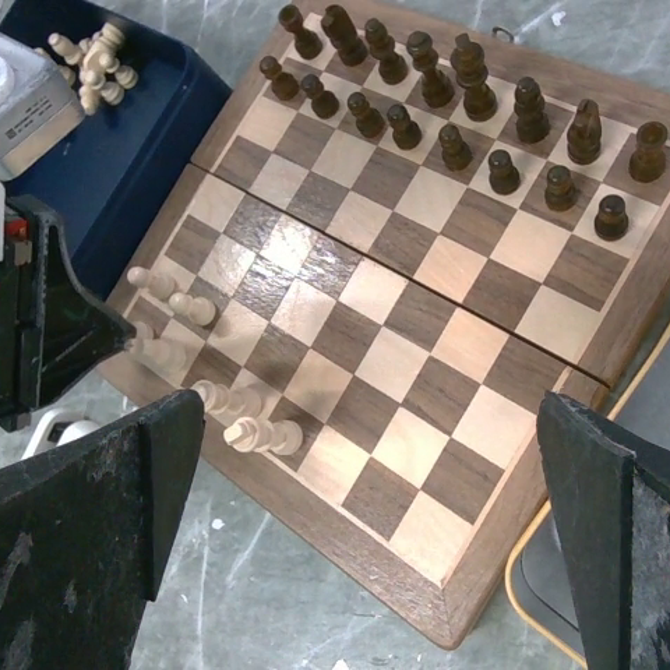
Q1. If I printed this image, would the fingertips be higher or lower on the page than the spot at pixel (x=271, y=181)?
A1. Lower

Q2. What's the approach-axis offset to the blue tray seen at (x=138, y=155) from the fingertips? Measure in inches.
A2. 9.1 in

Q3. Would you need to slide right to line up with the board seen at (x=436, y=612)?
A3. Yes

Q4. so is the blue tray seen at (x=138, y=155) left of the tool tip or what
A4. Yes

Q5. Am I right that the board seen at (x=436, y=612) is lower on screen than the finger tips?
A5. Yes

